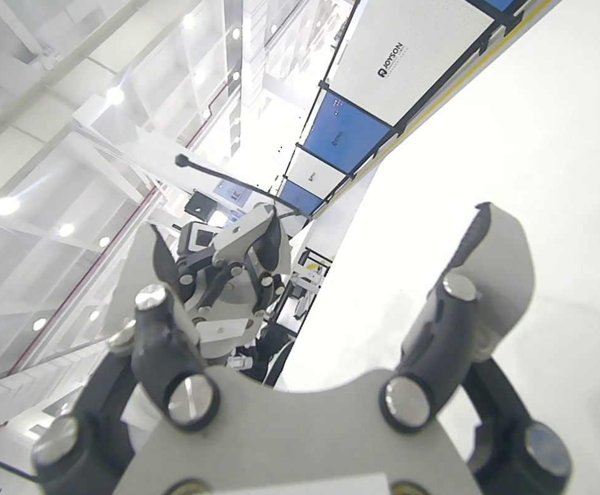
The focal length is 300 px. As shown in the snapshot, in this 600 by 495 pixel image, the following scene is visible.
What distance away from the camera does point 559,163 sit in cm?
20.6

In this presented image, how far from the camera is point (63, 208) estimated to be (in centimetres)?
418.5

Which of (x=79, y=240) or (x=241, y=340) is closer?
(x=241, y=340)

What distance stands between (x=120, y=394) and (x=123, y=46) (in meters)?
4.801

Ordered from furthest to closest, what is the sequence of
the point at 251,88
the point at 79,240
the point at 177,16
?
1. the point at 251,88
2. the point at 79,240
3. the point at 177,16

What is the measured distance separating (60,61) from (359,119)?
11.930 ft

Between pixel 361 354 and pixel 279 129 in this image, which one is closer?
pixel 361 354

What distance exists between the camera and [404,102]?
256.7cm

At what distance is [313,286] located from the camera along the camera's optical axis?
6.378ft

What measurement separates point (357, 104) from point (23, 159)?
3698 millimetres

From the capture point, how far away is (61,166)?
3.793 metres

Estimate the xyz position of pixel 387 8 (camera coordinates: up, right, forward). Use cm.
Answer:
(187.9, 70.1, 191.8)

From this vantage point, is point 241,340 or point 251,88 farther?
point 251,88

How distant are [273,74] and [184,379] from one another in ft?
21.419

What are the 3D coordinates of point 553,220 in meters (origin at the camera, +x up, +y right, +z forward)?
(0.021, 0.184, 0.194)

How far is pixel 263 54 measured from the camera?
5350 millimetres

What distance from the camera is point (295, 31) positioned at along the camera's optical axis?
5.259 meters

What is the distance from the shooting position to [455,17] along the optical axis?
1.770m

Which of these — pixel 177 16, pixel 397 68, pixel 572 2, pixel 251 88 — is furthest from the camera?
pixel 251 88

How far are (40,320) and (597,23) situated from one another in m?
6.693

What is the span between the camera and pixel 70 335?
549.4 cm

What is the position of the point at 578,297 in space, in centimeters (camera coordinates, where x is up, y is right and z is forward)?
(-2.7, 16.2, 16.1)

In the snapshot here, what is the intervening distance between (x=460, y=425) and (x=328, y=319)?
34.9 cm
